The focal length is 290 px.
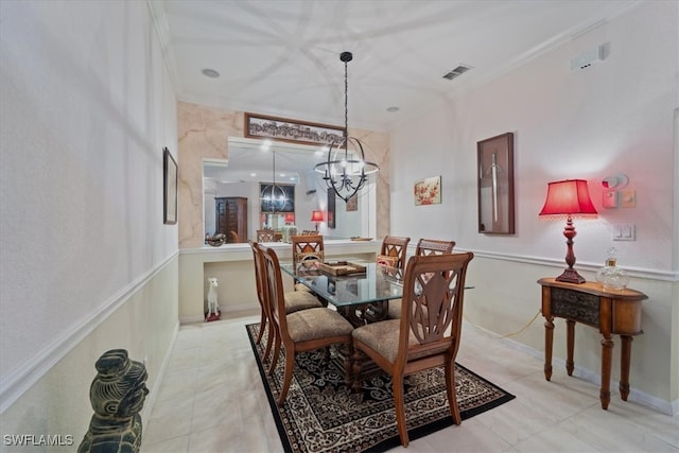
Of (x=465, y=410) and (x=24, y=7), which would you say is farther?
(x=465, y=410)

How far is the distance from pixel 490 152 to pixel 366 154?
1.99 meters

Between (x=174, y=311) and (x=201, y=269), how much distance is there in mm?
632

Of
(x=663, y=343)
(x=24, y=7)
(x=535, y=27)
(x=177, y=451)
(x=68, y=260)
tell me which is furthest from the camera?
(x=535, y=27)

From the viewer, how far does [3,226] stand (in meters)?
0.66

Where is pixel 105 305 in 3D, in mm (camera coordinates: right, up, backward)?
(-990, -332, -1210)

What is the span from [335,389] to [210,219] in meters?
7.79

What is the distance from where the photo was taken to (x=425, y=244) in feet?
9.40

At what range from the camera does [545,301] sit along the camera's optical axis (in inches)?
89.4

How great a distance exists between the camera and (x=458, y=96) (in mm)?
3441

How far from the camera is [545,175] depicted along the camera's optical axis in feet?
8.50

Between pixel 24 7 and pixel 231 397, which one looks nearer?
pixel 24 7

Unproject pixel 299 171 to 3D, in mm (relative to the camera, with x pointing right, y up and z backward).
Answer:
(-1131, 1568, -8125)

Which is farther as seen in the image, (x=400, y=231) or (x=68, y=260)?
(x=400, y=231)

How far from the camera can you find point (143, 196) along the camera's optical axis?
1.88 meters

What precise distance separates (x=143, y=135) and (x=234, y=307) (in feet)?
9.19

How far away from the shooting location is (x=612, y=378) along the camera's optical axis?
215cm

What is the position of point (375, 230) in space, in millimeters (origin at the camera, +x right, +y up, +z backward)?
(594, -71, -4773)

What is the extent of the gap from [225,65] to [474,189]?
2.99 meters

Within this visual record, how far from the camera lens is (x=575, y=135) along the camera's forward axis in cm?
237

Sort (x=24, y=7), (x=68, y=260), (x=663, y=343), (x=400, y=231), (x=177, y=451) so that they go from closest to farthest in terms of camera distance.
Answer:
(x=24, y=7), (x=68, y=260), (x=177, y=451), (x=663, y=343), (x=400, y=231)

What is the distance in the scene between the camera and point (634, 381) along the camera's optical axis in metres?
2.03

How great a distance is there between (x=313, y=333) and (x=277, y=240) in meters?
4.03
